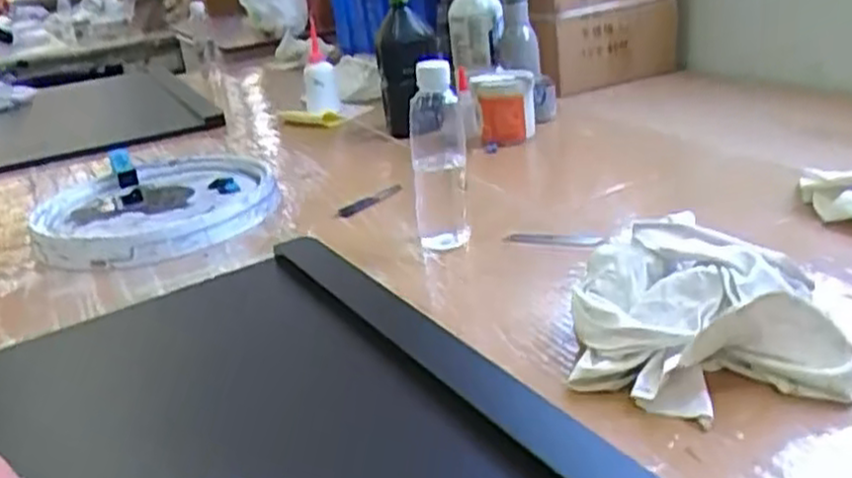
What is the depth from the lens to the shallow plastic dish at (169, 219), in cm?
97.0
